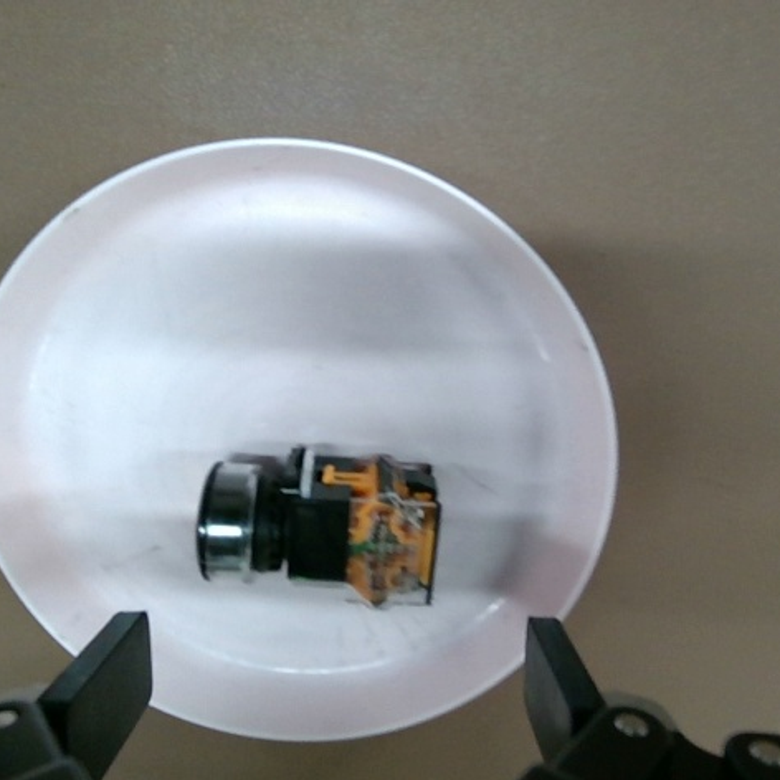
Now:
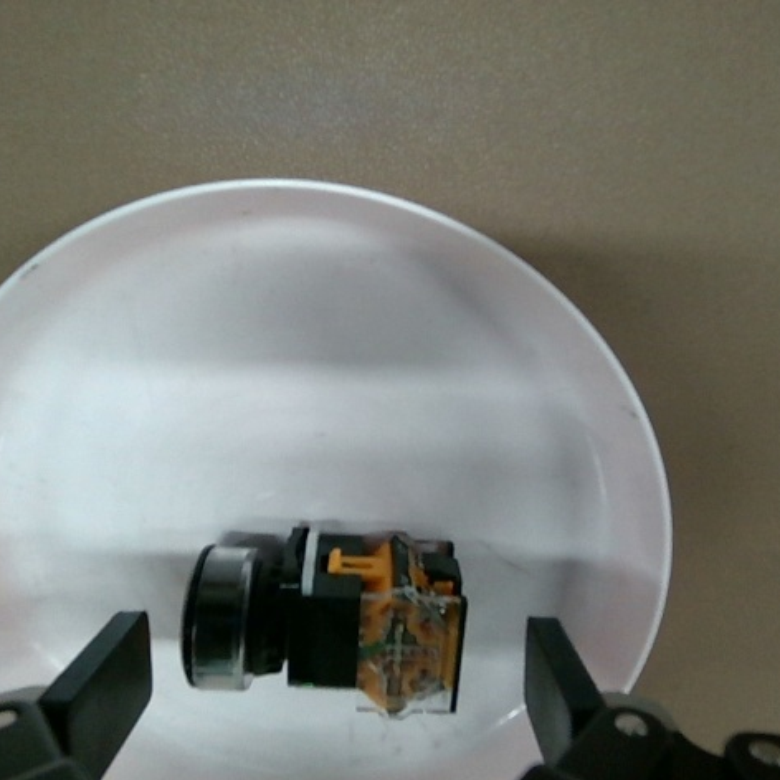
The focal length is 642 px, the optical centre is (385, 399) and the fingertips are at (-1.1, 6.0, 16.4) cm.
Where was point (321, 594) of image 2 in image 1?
[317, 497]
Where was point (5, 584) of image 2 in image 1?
[39, 496]
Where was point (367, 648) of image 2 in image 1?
[355, 546]
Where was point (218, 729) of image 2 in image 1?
[225, 629]
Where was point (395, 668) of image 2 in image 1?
[379, 565]
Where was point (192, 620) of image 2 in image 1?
[206, 521]
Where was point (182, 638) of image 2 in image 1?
[198, 535]
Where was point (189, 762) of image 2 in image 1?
[197, 662]
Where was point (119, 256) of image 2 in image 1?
[146, 205]
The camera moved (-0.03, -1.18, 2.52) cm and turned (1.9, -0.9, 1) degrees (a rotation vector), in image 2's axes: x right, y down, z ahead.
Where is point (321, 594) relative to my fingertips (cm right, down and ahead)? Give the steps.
Same point in image 1: (317, 497)
Lens distortion: small
Without the rotation = (317, 497) rotated by (-1.9, 0.9, -1) degrees = (329, 520)
Disparity in y = 520 - 594 = -74 px
Pixels from centre = 520 - 399 = 121 px
Depth = (focal length * move down - pixels from centre * move ahead) / disparity = (642 * (-1.18) - 121 * 2.52) / (-74) = (-757.56 - 304.92) / (-74) = -1062.48 / (-74) = 14.4 cm
Right of the camera = (x - centre x) * depth / focal length = (321 - 385) * 14.4 / 642 = -1.4 cm
Down from the camera = (y - centre y) * depth / focal length = (594 - 399) * 14.4 / 642 = 4.4 cm
From the fingertips = (right, down, depth) - fingertips = (-1.4, 4.4, 14.4) - (-1.1, 6.0, 16.4) = (-0.3, -1.6, -2.0) cm
Between the fingers? no
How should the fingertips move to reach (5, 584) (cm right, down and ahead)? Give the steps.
Same point in image 1: (39, 496)
Lens distortion: small
Without the rotation = (39, 496) rotated by (-1.9, 0.9, -1) degrees = (52, 523)
Disparity in y = 523 - 584 = -61 px
Pixels from centre = 523 - 399 = 124 px
Depth = (focal length * move down - pixels from centre * move ahead) / disparity = (642 * (-1.18) - 124 * 2.52) / (-61) = (-757.56 - 312.48) / (-61) = -1070.04 / (-61) = 17.5 cm
Right of the camera ~ -10.5 cm
Down from the camera ~ 5.1 cm
From the fingertips = (right, down, depth) - fingertips = (-10.5, 5.1, 17.5) - (-1.1, 6.0, 16.4) = (-9.4, -0.9, 1.1) cm
Between the fingers? no
